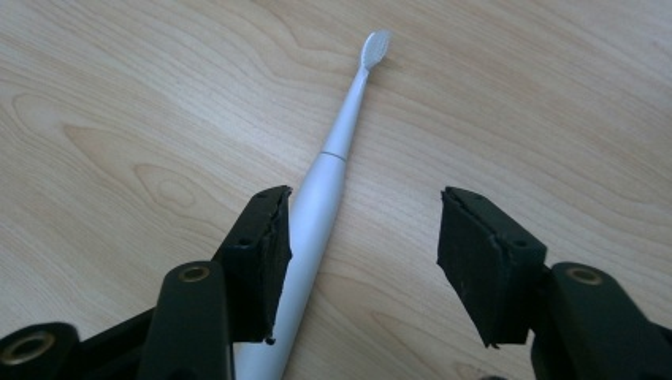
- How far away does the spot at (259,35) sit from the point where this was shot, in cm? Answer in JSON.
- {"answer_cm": 22.4}
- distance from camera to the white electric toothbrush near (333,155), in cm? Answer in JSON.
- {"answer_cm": 19.3}
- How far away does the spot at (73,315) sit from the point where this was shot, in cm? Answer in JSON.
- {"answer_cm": 18.8}
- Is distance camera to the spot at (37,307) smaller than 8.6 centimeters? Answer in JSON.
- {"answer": false}
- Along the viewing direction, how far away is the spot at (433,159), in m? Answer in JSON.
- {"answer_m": 0.204}
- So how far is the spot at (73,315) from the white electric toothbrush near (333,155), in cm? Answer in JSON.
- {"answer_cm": 16.8}
